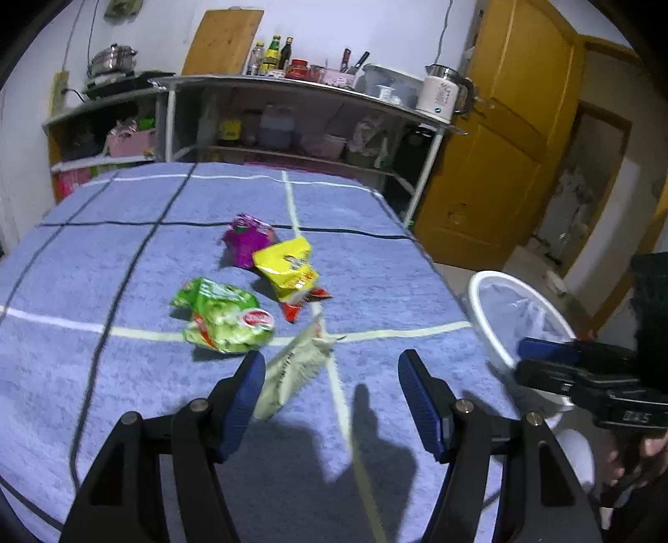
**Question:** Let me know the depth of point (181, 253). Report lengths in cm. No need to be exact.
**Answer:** 21 cm

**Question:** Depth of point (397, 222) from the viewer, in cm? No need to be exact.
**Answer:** 38 cm

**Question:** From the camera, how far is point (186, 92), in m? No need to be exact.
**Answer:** 0.68 m

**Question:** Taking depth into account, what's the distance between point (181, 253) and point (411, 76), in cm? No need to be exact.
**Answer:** 114 cm

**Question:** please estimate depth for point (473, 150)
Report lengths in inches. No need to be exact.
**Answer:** 37 in

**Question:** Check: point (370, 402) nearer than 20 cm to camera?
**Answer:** Yep

